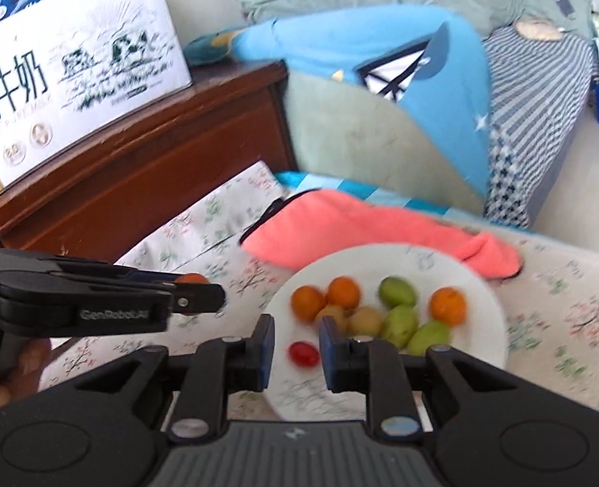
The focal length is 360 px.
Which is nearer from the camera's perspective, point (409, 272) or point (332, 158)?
point (409, 272)

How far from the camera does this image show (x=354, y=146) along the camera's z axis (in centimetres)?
48.4

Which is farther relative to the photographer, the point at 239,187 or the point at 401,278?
the point at 239,187

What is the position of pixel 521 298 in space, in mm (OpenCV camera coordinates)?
(202, 51, 276)

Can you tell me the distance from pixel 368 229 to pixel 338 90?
0.206 m

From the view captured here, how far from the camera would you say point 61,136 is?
36.1 centimetres

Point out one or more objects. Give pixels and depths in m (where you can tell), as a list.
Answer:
- milk carton box (60, 75): 0.334 m
- red cherry tomato (303, 354): 0.265 m
- orange (192, 279)

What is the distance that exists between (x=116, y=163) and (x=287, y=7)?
0.542 metres

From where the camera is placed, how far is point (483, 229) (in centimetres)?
35.8

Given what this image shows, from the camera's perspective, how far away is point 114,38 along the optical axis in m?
0.363

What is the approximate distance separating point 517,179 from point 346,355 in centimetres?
46.4

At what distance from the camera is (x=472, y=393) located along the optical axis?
64mm

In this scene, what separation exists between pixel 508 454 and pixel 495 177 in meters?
0.475

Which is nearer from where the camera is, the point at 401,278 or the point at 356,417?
the point at 356,417

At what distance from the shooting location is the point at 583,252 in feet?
0.956

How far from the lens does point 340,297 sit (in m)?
0.292

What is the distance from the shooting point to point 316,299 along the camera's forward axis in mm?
292

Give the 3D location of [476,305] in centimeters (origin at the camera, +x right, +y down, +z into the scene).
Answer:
(14.7, 5.2, 26.7)
